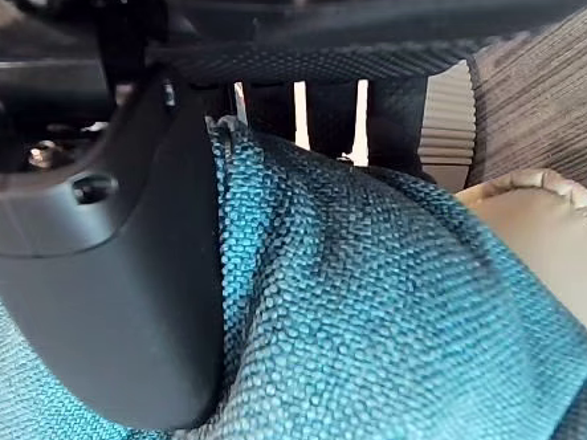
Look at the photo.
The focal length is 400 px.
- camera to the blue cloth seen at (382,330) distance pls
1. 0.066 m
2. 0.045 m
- 1
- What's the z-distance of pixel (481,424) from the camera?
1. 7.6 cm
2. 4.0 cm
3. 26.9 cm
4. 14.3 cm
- 1
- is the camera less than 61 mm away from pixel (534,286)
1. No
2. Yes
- 1
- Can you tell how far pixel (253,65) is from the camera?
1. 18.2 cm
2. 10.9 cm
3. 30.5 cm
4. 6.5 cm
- 4
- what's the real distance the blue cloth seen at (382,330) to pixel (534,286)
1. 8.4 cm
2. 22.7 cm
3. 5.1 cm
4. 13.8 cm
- 3
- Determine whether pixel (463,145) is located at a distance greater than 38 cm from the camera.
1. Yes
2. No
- 1
